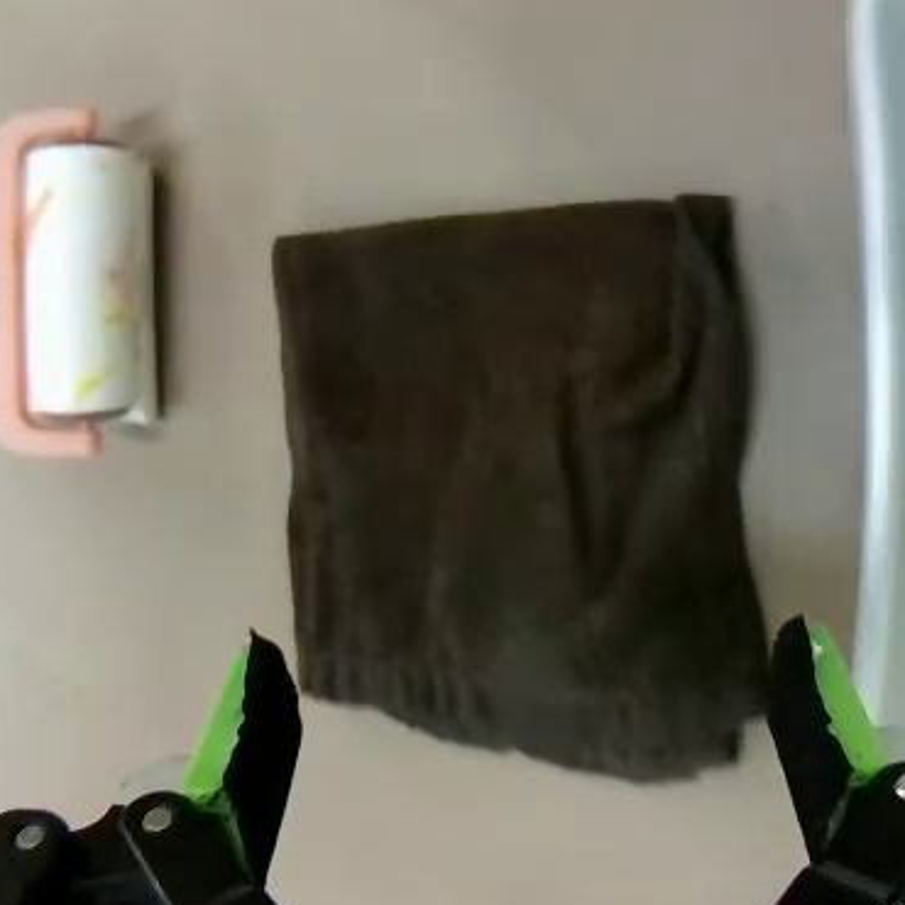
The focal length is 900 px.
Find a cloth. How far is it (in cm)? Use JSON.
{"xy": [509, 483], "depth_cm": 25.7}
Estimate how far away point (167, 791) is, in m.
0.099
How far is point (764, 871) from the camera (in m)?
0.234
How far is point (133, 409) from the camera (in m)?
0.348
